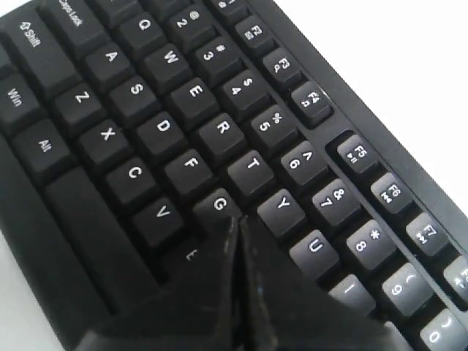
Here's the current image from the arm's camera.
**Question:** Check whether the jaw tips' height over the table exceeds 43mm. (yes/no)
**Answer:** no

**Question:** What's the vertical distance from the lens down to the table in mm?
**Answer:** 152

